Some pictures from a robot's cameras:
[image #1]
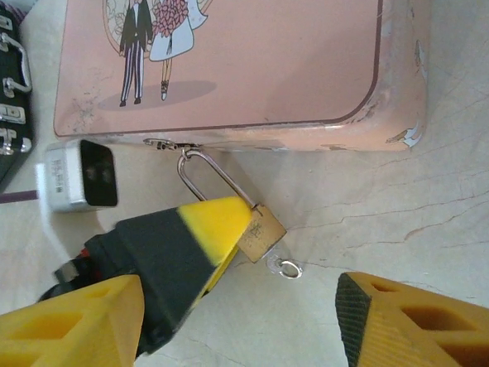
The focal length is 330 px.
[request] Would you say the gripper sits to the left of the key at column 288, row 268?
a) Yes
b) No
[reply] a) Yes
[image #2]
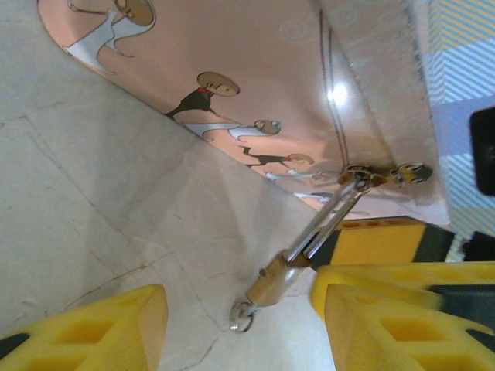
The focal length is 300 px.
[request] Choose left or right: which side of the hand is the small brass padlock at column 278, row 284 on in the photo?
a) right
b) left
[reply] a) right
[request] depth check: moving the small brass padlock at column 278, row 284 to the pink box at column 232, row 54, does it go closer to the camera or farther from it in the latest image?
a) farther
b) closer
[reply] b) closer
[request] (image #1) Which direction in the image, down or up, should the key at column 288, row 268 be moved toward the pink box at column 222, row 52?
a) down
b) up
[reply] b) up
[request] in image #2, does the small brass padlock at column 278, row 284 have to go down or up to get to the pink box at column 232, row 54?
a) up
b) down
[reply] a) up
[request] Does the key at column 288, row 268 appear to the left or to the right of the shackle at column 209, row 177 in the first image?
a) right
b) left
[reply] a) right
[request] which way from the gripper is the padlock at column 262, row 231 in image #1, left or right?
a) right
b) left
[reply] a) right
